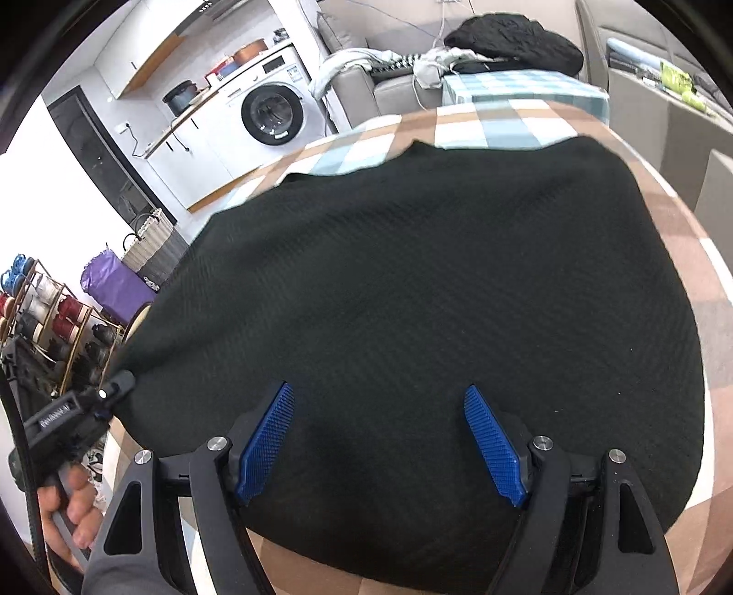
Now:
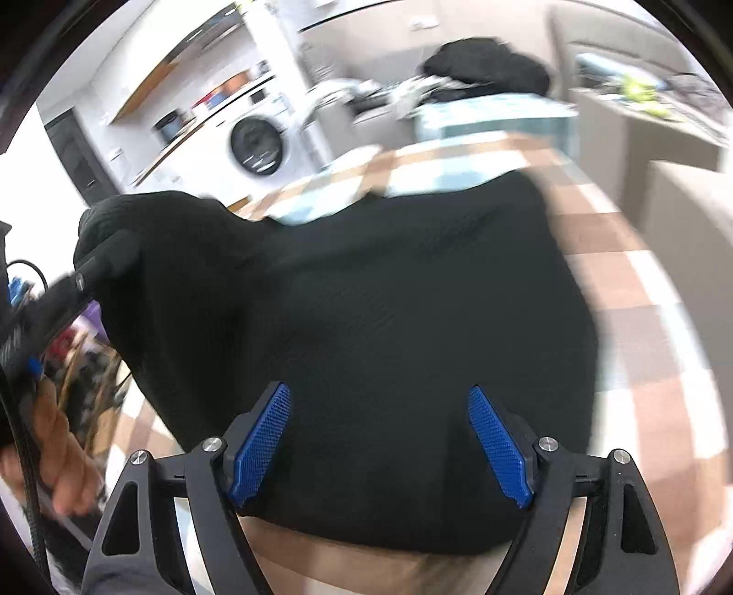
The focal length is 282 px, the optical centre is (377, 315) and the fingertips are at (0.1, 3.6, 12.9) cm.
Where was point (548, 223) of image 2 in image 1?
[637, 194]
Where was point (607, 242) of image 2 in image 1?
[679, 226]
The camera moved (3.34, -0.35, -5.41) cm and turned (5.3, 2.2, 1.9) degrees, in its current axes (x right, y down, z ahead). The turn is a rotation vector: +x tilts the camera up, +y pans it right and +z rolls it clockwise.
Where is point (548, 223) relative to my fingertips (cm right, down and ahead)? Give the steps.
In image 1: (637, 194)
Lens distortion: too large to triangulate
Depth ~ 22.0 cm
Right of the camera ~ 16.1 cm
Down from the camera ~ -8.7 cm
Offset = (right, down, depth) - fingertips = (16.1, -8.7, 22.0) - (0.1, 3.6, 12.9) = (16.0, -12.3, 9.1) cm
Would closing now pinch that exact spot? no
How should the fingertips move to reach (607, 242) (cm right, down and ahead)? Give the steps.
In image 1: (679, 226)
Lens distortion: too large to triangulate
Depth ~ 18.4 cm
Right of the camera ~ 20.6 cm
Down from the camera ~ -6.5 cm
Offset = (right, down, depth) - fingertips = (20.6, -6.5, 18.4) - (0.1, 3.6, 12.9) = (20.5, -10.1, 5.5) cm
Would closing now pinch that exact spot? no
